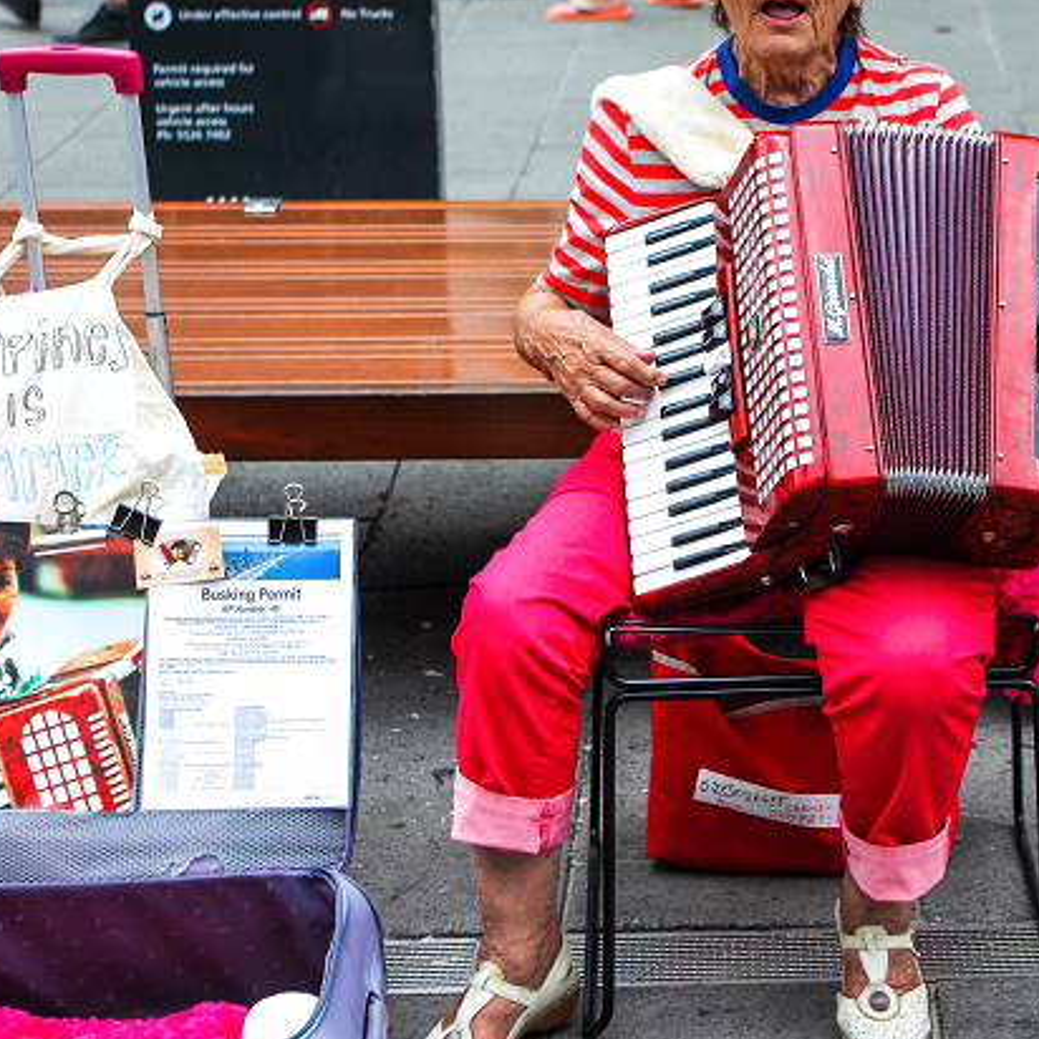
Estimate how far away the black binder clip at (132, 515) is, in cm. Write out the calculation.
Endpoints: (143, 482), (143, 544)
Actual size ≈ 8.1 cm
Size in pixels = 544 − 482 = 62 px
Focal length ≈ 2050 px
Distance from the camera = focal length × actual size / size in pixels = 2050 × 8.1 / 62 = 267.8 cm
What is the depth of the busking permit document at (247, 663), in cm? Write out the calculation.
Endpoints: (247, 520), (247, 807)
Actual size ≈ 36.9 cm
Size in pixels = 807 − 520 = 287 px
Distance from the camera = focal length × actual size / size in pixels = 2050 × 36.9 / 287 = 263.6 cm
